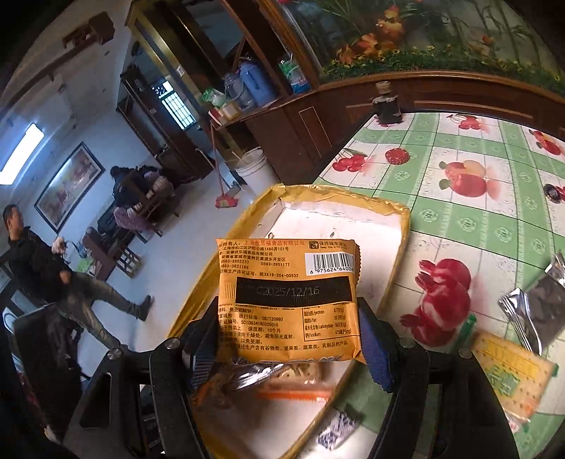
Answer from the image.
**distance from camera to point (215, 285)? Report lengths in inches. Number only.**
10.0

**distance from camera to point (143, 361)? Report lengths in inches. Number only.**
2.5

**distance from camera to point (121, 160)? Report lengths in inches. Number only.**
127.5

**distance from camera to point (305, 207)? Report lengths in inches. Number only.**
11.1

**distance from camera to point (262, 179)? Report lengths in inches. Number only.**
71.3

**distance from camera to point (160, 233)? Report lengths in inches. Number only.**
108.7

